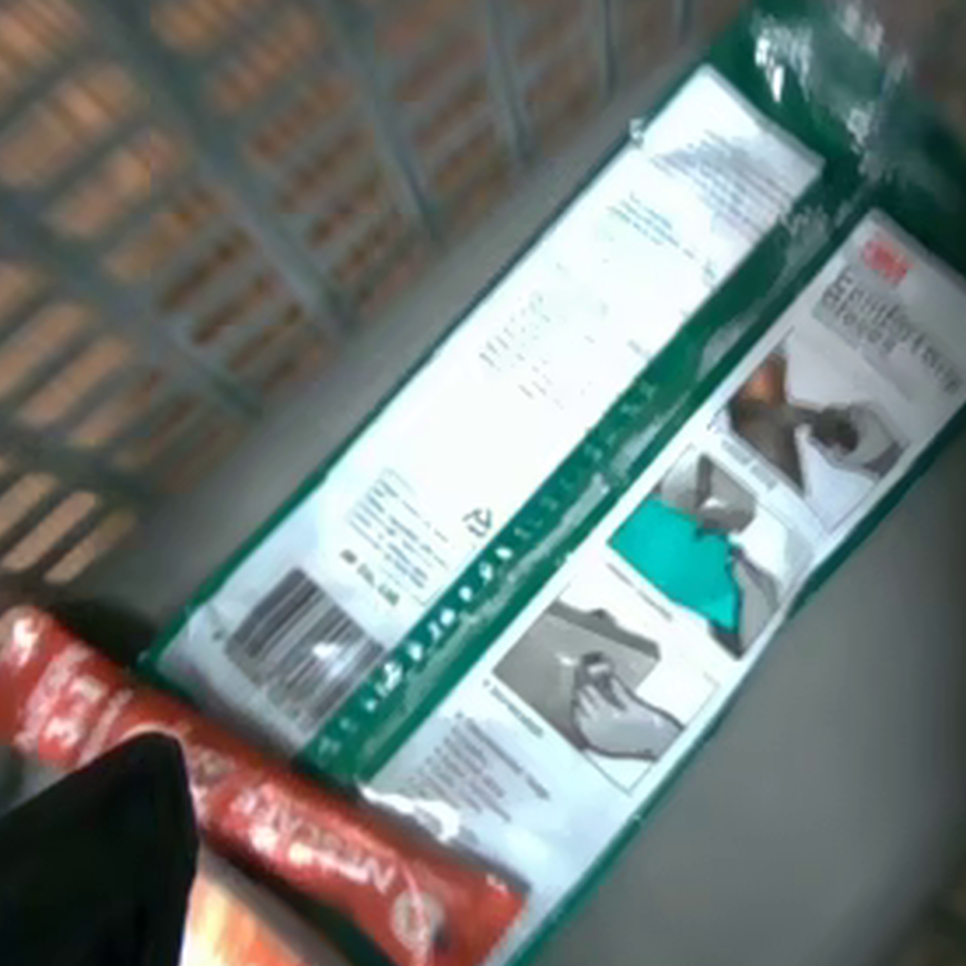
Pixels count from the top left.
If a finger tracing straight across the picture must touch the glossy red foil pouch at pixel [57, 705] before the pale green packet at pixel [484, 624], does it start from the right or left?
left
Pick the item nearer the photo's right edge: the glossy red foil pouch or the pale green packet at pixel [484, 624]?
the pale green packet
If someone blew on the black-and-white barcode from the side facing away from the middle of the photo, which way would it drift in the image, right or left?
right
